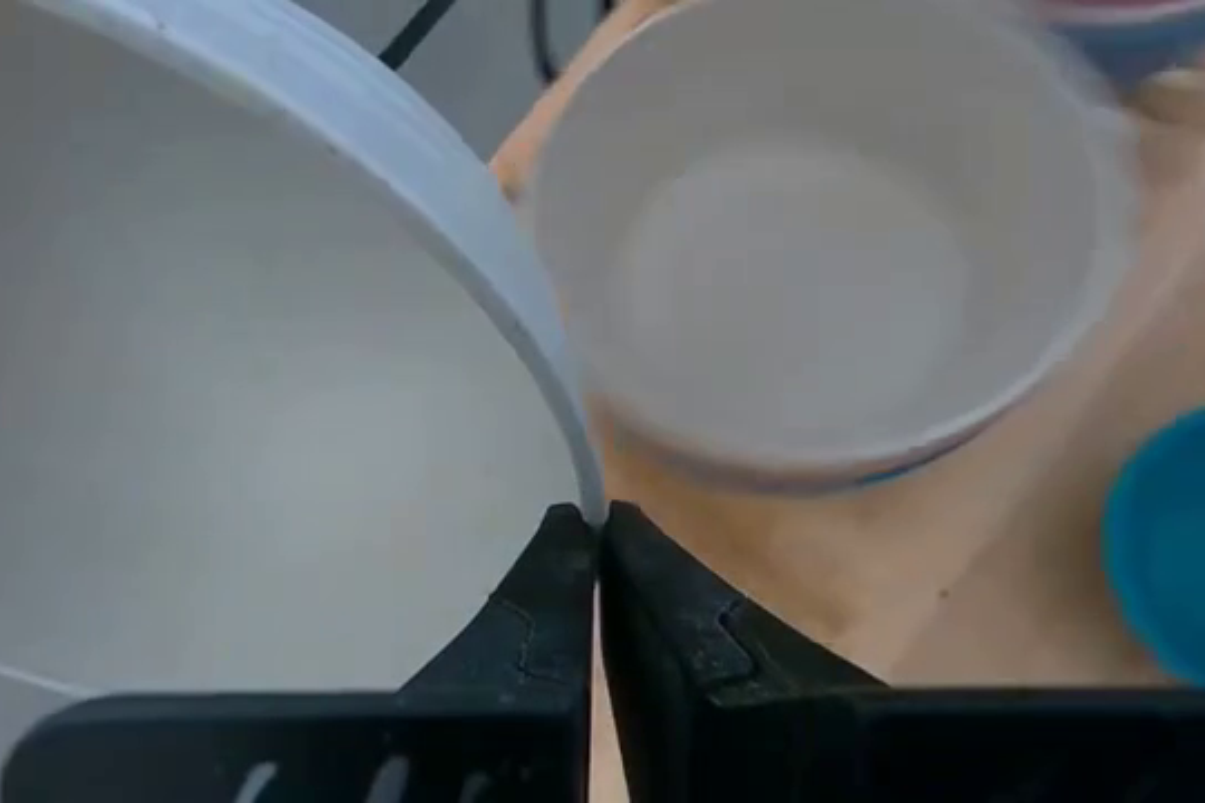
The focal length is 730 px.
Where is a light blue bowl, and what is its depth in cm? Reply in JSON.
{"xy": [1174, 520], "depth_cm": 38.0}
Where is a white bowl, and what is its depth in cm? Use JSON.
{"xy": [833, 199], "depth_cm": 27.1}
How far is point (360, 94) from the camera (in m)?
0.08
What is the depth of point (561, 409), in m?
0.09
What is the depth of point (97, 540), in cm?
15.9
